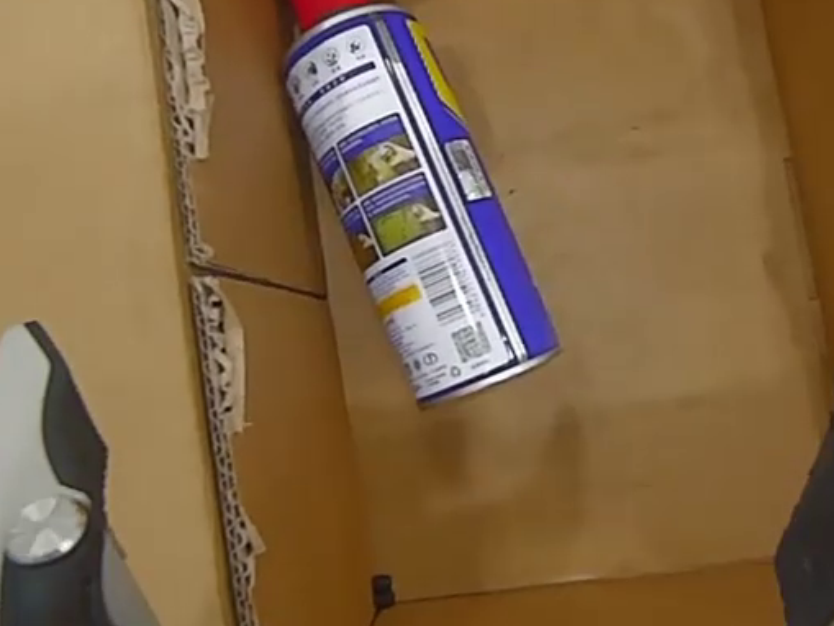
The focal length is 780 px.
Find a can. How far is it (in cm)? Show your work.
Position in the image: (415, 190)
Edges: (331, 200), (472, 139)
Size in pixels = √((472 - 331)² + (200 - 139)²) = 154 px
Physical size ≈ 6.1 cm
Depth = focal length × physical size / size in pixels = 780 × 6.1 / 154 = 30.9 cm
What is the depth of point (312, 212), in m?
0.356
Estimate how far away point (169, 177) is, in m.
0.216
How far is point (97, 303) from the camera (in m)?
0.211
